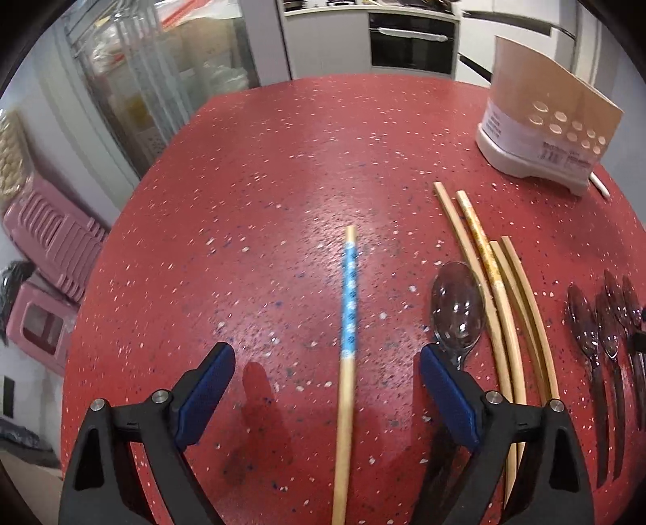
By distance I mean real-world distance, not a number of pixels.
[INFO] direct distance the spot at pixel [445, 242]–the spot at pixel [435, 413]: 4.0 inches
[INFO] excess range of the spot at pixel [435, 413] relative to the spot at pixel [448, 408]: 0.9 inches
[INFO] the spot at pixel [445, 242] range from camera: 5.7 inches
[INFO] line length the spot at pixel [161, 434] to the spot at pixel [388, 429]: 3.7 inches
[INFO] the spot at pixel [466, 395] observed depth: 2.7 inches
